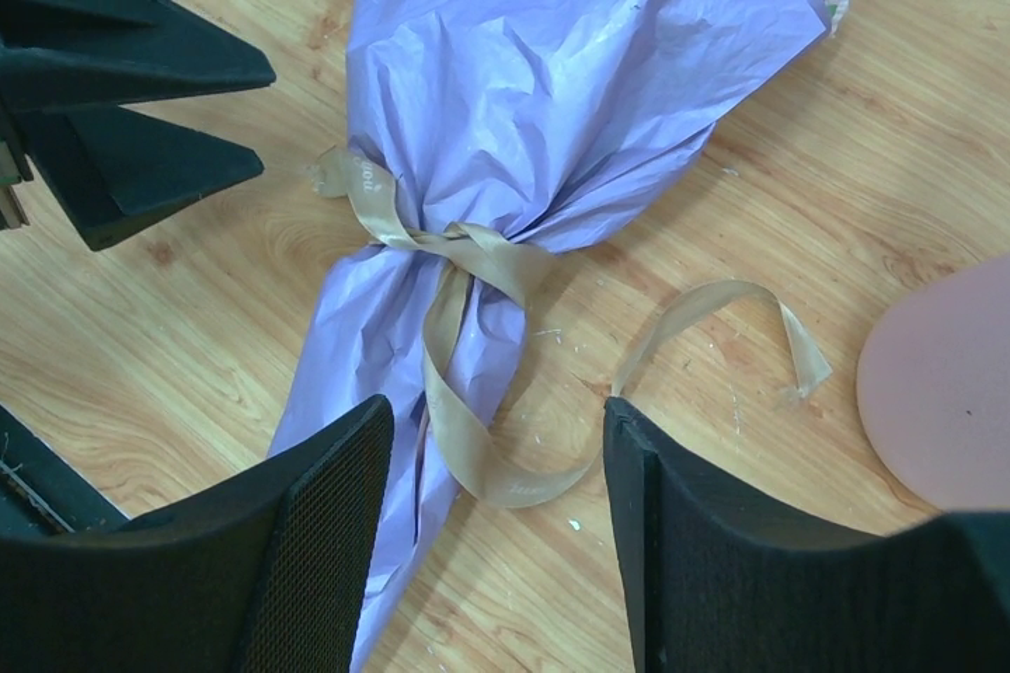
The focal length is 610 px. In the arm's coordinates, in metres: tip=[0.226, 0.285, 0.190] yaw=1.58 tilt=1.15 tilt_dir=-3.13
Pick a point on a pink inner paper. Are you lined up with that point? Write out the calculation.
Pink inner paper: pixel (992, 356)
Where the gripper would land if it went straight down: (513, 463)
Offset right in the picture ≈ 0.181 m
Offset up in the picture ≈ 0.031 m
Picture right, in the arm's axes = (cos(yaw), sin(yaw)) = (cos(1.58), sin(1.58)) = (-0.009, 1.000)
Picture up, in the arm's axes = (-sin(yaw), cos(yaw)) = (-1.000, -0.009)
Move = offset right × picture right + offset up × picture up = 0.181 × (-0.009, 1.000) + 0.031 × (-1.000, -0.009) = (-0.033, 0.181) m
Target = tip + move = (0.226, 0.285) + (-0.033, 0.181) = (0.193, 0.466) m
Distance to move = √((-0.033)² + 0.181²) = 0.184 m
Lined up (within 0.02 m)? 0.184 ≥ 0.02, so no
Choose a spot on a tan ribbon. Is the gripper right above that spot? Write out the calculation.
Tan ribbon: pixel (508, 265)
Where the gripper would land if it went straight down: (513, 463)
Offset right in the picture ≈ -0.001 m
Offset up in the picture ≈ 0.088 m
Picture right, in the arm's axes = (cos(yaw), sin(yaw)) = (cos(1.58), sin(1.58)) = (-0.009, 1.000)
Picture up, in the arm's axes = (-sin(yaw), cos(yaw)) = (-1.000, -0.009)
Move = offset right × picture right + offset up × picture up = -0.001 × (-0.009, 1.000) + 0.088 × (-1.000, -0.009) = (-0.088, -0.002) m
Target = tip + move = (0.226, 0.285) + (-0.088, -0.002) = (0.138, 0.283) m
Distance to move = √((-0.088)² + (-0.002)²) = 0.088 m
Lined up (within 0.02 m)? 0.088 ≥ 0.02, so no
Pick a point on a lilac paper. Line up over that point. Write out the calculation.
Lilac paper: pixel (537, 105)
Where the gripper would land if it went straight down: (513, 463)
Offset right in the picture ≈ 0.012 m
Offset up in the picture ≈ 0.152 m
Picture right, in the arm's axes = (cos(yaw), sin(yaw)) = (cos(1.58), sin(1.58)) = (-0.009, 1.000)
Picture up, in the arm's axes = (-sin(yaw), cos(yaw)) = (-1.000, -0.009)
Move = offset right × picture right + offset up × picture up = 0.012 × (-0.009, 1.000) + 0.152 × (-1.000, -0.009) = (-0.152, 0.011) m
Target = tip + move = (0.226, 0.285) + (-0.152, 0.011) = (0.074, 0.296) m
Distance to move = √((-0.152)² + 0.011²) = 0.152 m
Lined up already (within 0.02 m)? 0.152 ≥ 0.02, so no
